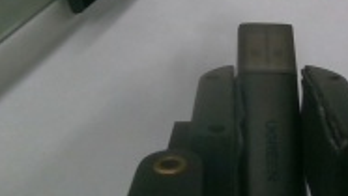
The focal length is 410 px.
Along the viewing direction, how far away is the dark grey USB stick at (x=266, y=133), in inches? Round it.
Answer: About 4 inches.
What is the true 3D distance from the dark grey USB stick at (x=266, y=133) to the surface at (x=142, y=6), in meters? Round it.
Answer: About 0.07 meters.
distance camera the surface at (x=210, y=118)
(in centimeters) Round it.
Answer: About 8 centimeters.
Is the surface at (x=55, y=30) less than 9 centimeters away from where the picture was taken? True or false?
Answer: False.
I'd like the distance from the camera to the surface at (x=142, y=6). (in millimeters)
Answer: About 145 millimeters.
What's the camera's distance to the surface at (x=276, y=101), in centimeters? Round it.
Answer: About 9 centimeters.
